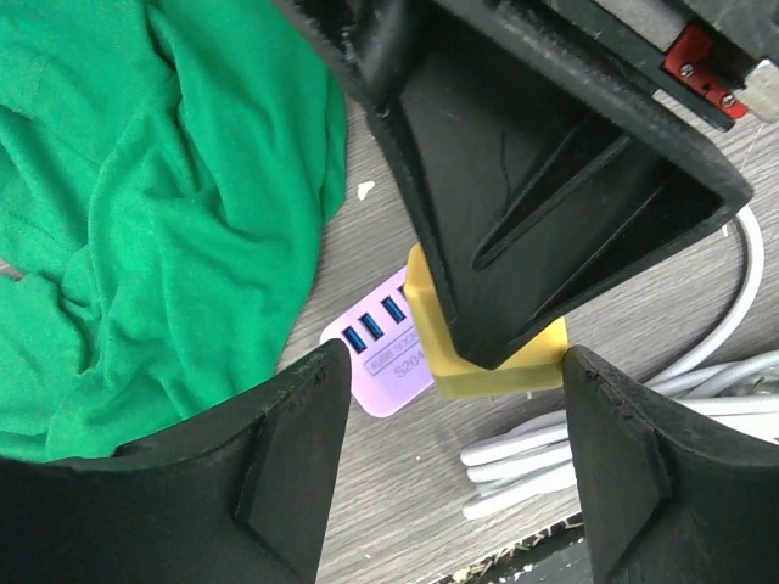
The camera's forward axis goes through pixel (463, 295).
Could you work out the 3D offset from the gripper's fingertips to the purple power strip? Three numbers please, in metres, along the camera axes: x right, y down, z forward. (-0.036, -0.003, 0.083)
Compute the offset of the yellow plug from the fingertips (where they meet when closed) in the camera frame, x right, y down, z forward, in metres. (0.021, 0.004, -0.001)
